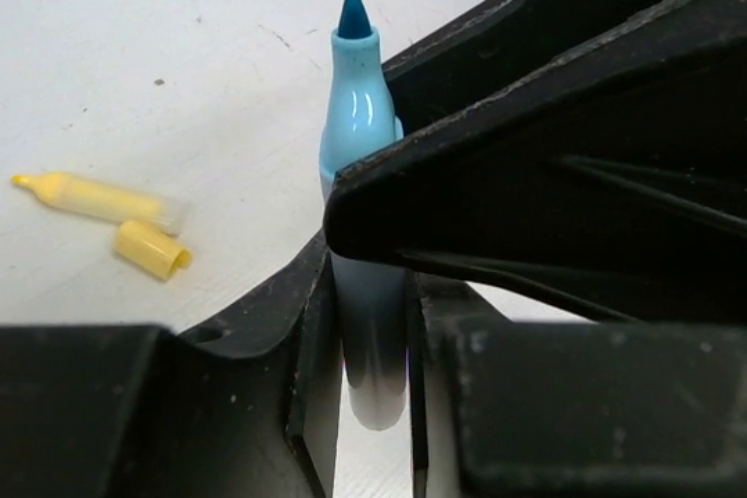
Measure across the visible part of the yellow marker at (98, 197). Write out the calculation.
Physical size ≈ 2.1 cm
Edges: (94, 216), (102, 183)
Size in pixels = √((102 − 94)² + (216 − 183)²) = 34 px
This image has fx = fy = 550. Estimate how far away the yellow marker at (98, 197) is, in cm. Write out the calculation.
Distance = focal length × physical size ÷ size in pixels = 550 × 2.1 ÷ 34 = 34.0 cm
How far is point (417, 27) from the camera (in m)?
0.543
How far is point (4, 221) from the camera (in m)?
0.325
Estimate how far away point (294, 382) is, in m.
0.086
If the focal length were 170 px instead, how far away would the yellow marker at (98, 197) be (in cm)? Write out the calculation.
Distance = focal length × physical size ÷ size in pixels = 170 × 2.1 ÷ 34 = 10.5 cm
